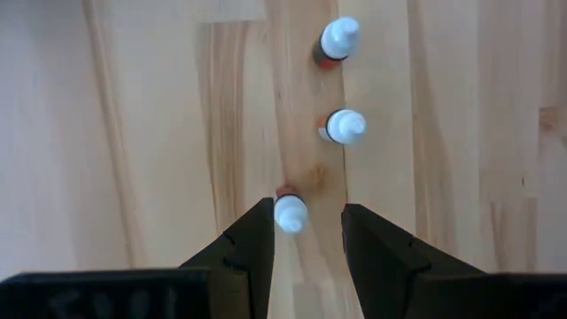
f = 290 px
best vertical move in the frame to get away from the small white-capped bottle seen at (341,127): down
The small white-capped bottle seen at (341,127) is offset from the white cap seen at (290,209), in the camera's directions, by 0.025 m right, 0.040 m up and 0.002 m back.
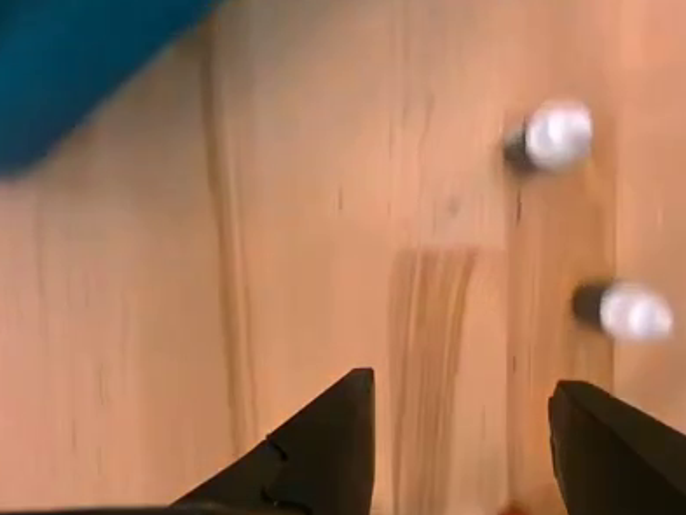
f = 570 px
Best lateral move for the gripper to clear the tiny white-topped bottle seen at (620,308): left.
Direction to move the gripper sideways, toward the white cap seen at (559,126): right.
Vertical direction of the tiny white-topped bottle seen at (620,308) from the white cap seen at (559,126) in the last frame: down
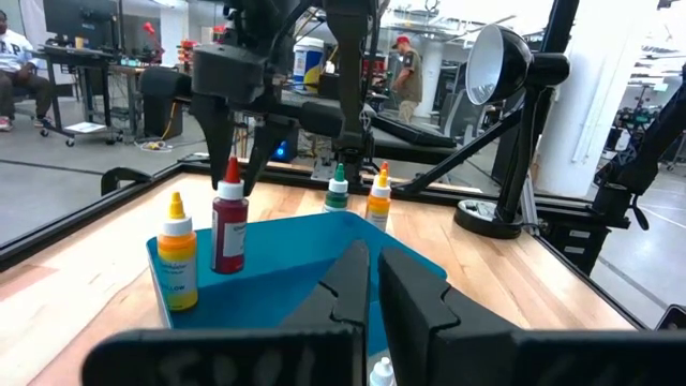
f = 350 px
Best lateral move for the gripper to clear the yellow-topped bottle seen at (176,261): right.
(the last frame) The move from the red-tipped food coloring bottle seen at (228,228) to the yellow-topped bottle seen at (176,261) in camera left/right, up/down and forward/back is 0.050 m left, 0.033 m down and 0.011 m back.
